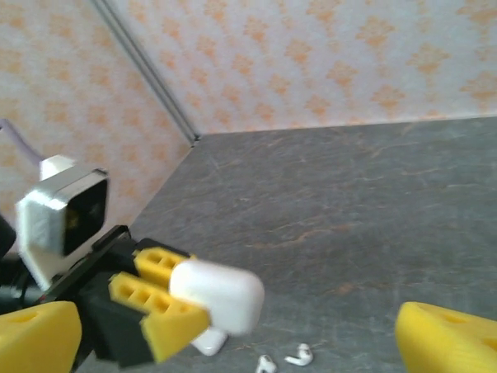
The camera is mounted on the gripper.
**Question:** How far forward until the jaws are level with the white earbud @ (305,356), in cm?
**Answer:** 18 cm

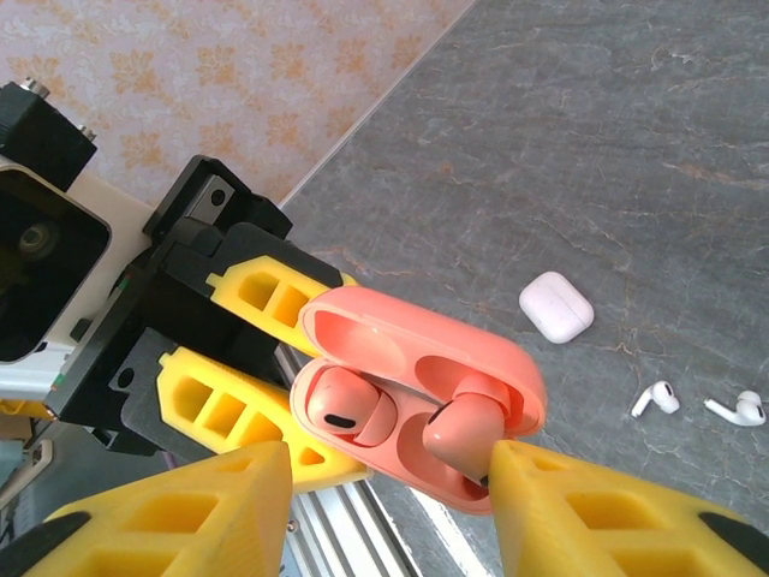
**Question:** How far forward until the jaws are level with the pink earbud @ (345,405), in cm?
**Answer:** 2 cm

